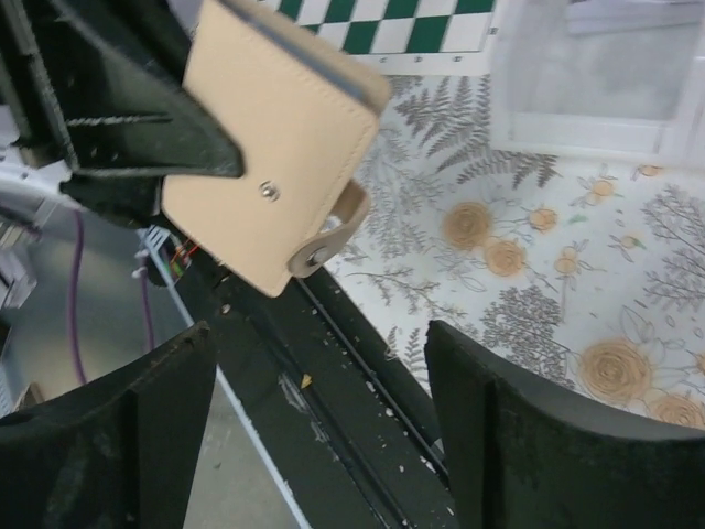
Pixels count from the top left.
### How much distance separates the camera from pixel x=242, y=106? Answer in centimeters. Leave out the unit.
17.4

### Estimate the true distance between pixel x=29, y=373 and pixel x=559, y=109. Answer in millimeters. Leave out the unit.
728

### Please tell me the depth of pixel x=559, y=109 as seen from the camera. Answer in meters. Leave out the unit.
0.372

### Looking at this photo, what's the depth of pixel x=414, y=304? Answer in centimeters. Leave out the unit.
39.7

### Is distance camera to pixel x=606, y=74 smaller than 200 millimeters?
No

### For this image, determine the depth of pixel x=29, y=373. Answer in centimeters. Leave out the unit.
64.5

